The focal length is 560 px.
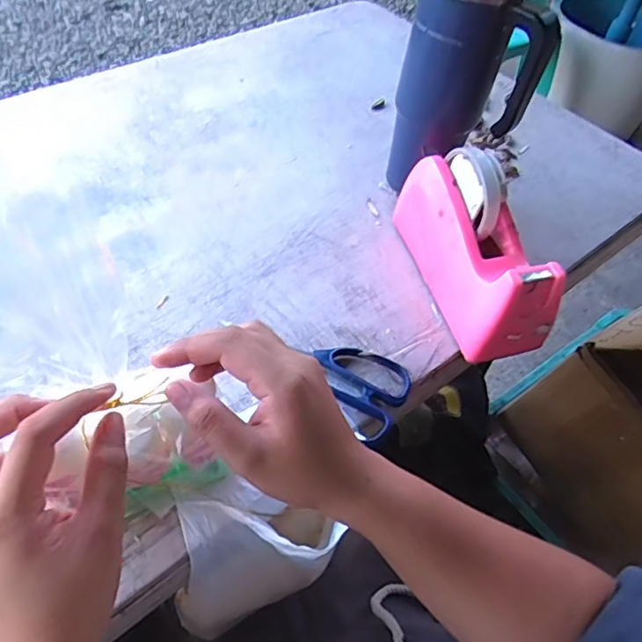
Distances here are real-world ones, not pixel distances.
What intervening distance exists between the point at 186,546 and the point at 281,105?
538 mm

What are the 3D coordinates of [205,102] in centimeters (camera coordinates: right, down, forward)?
(-14.4, -27.2, 70.2)

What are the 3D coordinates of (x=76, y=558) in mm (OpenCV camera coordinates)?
(-110, 107, 254)

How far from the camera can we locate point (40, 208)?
0.56 metres

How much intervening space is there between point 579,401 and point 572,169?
1.031 feet

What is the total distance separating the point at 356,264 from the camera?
1.807 ft

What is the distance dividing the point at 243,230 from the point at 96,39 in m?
2.00

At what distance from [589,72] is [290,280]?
5.763 ft

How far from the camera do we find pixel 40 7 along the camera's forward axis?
224.2 centimetres

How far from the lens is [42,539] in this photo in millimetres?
251

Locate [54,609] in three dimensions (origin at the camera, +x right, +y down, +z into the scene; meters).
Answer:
(-0.116, 0.126, 0.247)

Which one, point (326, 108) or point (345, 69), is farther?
point (345, 69)

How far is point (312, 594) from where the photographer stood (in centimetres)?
55.0

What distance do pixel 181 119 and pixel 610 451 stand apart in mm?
701

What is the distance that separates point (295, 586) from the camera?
498mm

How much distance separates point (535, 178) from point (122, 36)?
6.706ft

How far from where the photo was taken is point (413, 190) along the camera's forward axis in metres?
0.53

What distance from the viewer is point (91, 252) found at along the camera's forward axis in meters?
0.52

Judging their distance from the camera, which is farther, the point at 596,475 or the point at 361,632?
the point at 596,475

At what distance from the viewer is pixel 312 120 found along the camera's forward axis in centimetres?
69.9

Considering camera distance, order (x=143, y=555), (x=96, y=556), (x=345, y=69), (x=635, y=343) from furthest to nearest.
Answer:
(x=345, y=69) → (x=635, y=343) → (x=143, y=555) → (x=96, y=556)

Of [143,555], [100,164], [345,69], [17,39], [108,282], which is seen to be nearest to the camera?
[143,555]

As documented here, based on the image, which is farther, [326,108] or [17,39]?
[17,39]
